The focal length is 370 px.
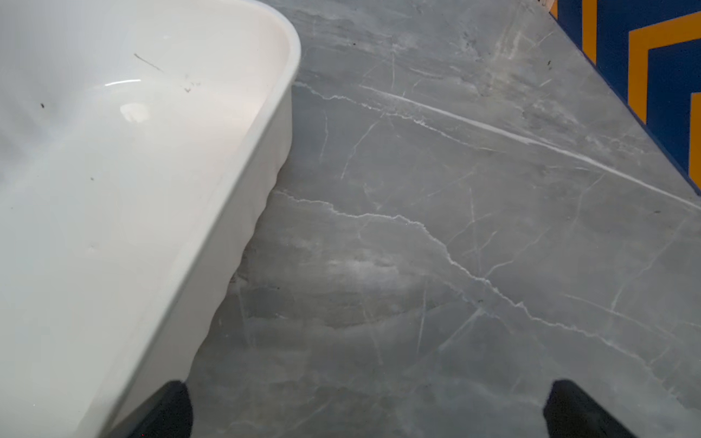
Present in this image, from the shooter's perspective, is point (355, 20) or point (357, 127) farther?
point (355, 20)

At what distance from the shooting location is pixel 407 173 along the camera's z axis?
0.712ft

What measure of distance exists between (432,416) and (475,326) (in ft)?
0.138

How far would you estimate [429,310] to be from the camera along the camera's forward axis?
17.5 centimetres

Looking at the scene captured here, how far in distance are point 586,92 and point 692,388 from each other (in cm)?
19.0

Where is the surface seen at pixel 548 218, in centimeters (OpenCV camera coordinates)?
(11.3, -0.1, 20.3)

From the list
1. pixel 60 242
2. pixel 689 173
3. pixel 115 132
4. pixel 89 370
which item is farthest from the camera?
pixel 689 173

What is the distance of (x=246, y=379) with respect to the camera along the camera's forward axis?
0.159 metres

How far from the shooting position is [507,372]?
162mm

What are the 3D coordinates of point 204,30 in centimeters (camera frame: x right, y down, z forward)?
(-8.6, -10.5, 21.4)

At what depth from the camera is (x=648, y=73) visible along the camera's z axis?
0.301 m

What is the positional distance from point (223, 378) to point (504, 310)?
5.08 inches

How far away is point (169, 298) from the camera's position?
0.353 ft

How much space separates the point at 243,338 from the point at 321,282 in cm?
4.1

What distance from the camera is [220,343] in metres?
0.166

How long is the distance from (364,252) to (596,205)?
141 mm

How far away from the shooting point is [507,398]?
0.156m

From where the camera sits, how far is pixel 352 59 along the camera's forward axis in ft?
0.893

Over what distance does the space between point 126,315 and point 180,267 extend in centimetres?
7.9

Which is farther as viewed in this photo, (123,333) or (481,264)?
(481,264)

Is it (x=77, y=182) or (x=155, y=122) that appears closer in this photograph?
(x=77, y=182)

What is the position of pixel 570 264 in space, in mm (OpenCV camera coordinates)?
(116, 22, 188)

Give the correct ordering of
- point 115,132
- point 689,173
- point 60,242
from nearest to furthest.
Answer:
point 60,242 → point 115,132 → point 689,173
